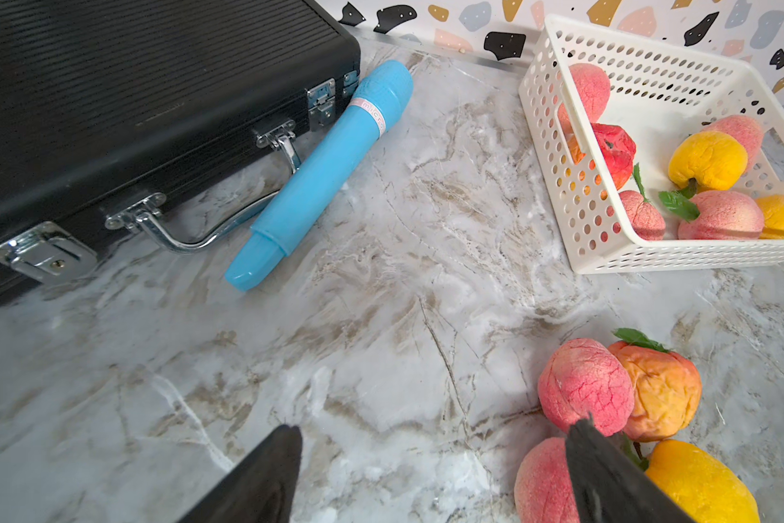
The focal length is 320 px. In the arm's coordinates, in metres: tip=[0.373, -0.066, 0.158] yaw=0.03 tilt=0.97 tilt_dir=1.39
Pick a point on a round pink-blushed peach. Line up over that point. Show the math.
Round pink-blushed peach: pixel (546, 502)
Going straight down, the gripper lands at: (373, 435)
Error right in the image ≈ 0.099 m
Error up in the image ≈ -0.034 m
Image right, in the arm's axes = (cos(yaw), sin(yaw)) = (cos(0.03), sin(0.03)) = (1.000, 0.030)
Image up, in the arm's axes = (-sin(yaw), cos(yaw)) = (-0.030, 1.000)
Move = error right * image right + error up * image up = 0.099 * (1.000, 0.030) + (-0.034) * (-0.030, 1.000) = (0.100, -0.031) m
New position = tip + move = (0.373, -0.066) + (0.100, -0.031) = (0.473, -0.097) m
Distance to move = sqrt(0.100^2 + (-0.031)^2) = 0.105 m
Lined up to begin with (within 0.02 m)? 0.105 >= 0.02, so no
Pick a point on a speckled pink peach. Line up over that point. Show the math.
Speckled pink peach: pixel (584, 382)
Going straight down, the gripper lands at: (373, 435)
Error right in the image ≈ 0.131 m
Error up in the image ≈ 0.028 m
Image right, in the arm's axes = (cos(yaw), sin(yaw)) = (cos(0.03), sin(0.03)) = (1.000, 0.030)
Image up, in the arm's axes = (-sin(yaw), cos(yaw)) = (-0.030, 1.000)
Move = error right * image right + error up * image up = 0.131 * (1.000, 0.030) + 0.028 * (-0.030, 1.000) = (0.130, 0.032) m
New position = tip + move = (0.373, -0.066) + (0.130, 0.032) = (0.503, -0.034) m
Distance to move = sqrt(0.130^2 + 0.032^2) = 0.134 m
Lined up to begin with (within 0.02 m)? 0.134 >= 0.02, so no
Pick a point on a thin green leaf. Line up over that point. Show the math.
Thin green leaf: pixel (635, 338)
Going straight down, the gripper lands at: (373, 435)
Error right in the image ≈ 0.201 m
Error up in the image ≈ 0.064 m
Image right, in the arm's axes = (cos(yaw), sin(yaw)) = (cos(0.03), sin(0.03)) = (1.000, 0.030)
Image up, in the arm's axes = (-sin(yaw), cos(yaw)) = (-0.030, 1.000)
Move = error right * image right + error up * image up = 0.201 * (1.000, 0.030) + 0.064 * (-0.030, 1.000) = (0.199, 0.070) m
New position = tip + move = (0.373, -0.066) + (0.199, 0.070) = (0.572, 0.004) m
Distance to move = sqrt(0.199^2 + 0.070^2) = 0.211 m
Lined up to begin with (within 0.02 m)? 0.211 >= 0.02, so no
